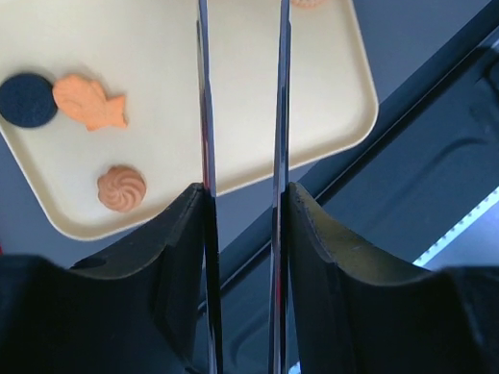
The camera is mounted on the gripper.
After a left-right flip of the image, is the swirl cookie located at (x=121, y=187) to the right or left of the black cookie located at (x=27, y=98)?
Left.

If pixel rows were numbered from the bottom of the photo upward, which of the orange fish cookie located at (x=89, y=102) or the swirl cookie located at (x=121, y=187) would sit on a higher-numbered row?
The orange fish cookie.

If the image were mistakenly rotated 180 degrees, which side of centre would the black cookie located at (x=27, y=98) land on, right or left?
Right.

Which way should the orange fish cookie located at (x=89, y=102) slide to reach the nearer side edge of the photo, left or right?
Left.

